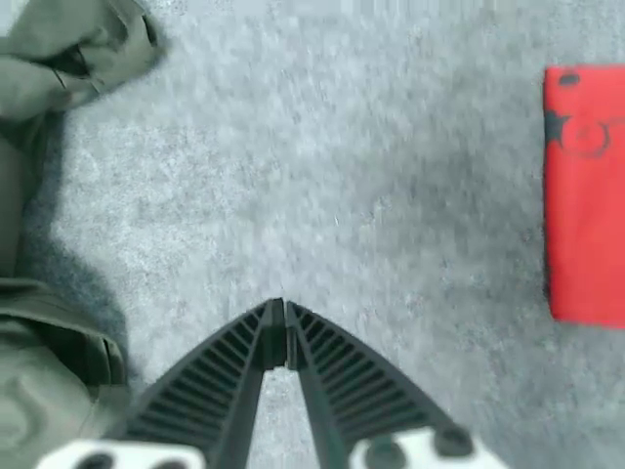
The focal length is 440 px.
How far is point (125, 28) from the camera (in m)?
0.233
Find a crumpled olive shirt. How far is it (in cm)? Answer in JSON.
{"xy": [59, 50], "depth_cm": 22.5}
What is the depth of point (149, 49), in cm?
22.9
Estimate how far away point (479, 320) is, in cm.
23.8
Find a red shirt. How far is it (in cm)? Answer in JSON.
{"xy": [586, 195], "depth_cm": 21.2}
